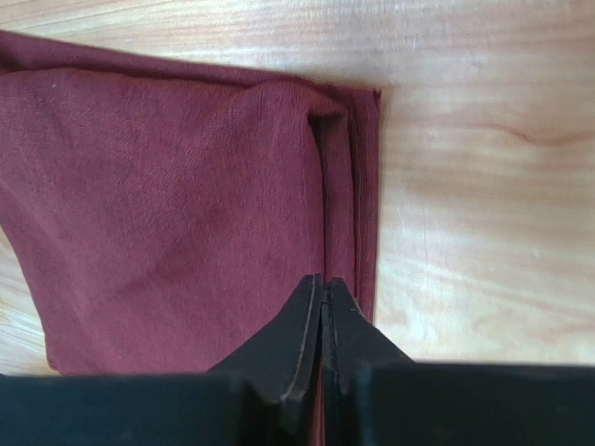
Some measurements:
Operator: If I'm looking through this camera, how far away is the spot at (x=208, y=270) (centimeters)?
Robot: approximately 23.6 centimeters
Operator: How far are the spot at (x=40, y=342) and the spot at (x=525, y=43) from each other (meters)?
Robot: approximately 0.407 meters
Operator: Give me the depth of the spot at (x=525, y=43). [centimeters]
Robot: approximately 13.2 centimeters
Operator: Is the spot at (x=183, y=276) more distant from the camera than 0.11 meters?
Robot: yep
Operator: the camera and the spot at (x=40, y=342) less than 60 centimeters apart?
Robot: yep
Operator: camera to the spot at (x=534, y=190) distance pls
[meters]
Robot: approximately 0.147 meters
